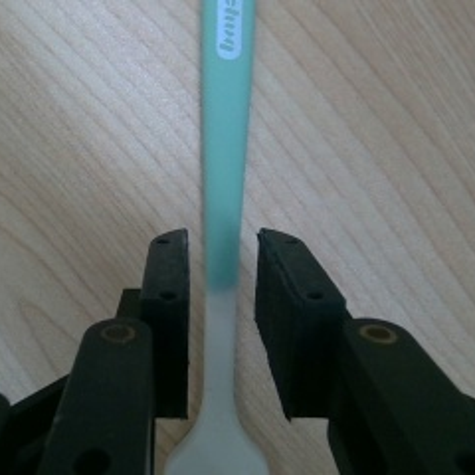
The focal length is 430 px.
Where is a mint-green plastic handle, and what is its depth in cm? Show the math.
Location: (226, 44)
Edge pixels: (202, 145), (246, 145)
Apparent span = 246 - 202 = 44 px
Actual span ≈ 1.3 cm
Depth = focal length · actual span / apparent span = 430 · 1.3 / 44 = 12.7 cm
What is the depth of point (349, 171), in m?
0.13
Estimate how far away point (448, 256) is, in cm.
13.3
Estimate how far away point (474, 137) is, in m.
0.13
